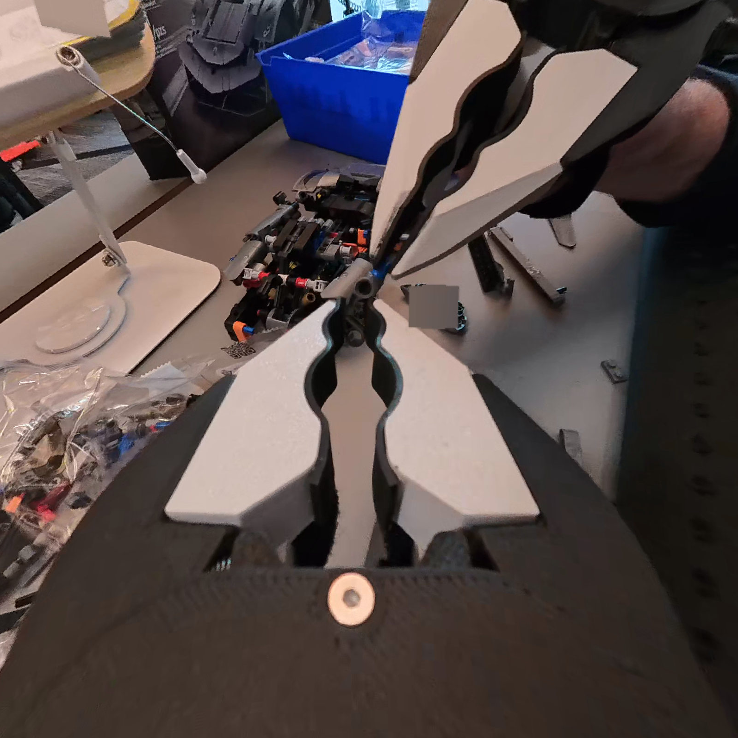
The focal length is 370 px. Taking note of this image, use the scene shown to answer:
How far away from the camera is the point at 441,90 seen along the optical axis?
0.125 metres

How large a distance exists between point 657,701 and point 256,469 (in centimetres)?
6.2

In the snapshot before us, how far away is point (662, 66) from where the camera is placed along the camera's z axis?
11.6 cm

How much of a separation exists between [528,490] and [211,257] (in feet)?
1.230

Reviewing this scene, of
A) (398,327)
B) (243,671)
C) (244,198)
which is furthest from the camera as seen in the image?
(244,198)

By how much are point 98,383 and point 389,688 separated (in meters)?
0.259

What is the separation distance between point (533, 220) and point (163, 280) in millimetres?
356

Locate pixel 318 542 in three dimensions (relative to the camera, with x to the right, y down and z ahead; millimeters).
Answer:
(-27, 91, 205)

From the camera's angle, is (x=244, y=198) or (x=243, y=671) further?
(x=244, y=198)

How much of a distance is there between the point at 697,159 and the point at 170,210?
0.486 m

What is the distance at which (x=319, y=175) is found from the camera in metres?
0.343

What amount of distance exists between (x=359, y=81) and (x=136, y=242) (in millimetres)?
292

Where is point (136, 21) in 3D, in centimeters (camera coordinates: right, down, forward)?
(-15.0, -22.5, 21.7)

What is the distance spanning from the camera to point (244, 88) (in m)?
0.483

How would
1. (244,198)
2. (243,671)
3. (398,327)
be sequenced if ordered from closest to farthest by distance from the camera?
(243,671)
(398,327)
(244,198)

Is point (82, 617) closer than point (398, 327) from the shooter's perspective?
Yes

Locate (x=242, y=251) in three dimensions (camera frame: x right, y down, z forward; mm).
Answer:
(-102, -96, 288)

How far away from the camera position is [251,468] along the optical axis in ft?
0.236

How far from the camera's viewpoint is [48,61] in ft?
0.617

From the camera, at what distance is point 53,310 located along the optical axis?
1.099 ft

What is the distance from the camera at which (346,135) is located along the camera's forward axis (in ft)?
1.421

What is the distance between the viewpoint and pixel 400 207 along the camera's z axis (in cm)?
12.4
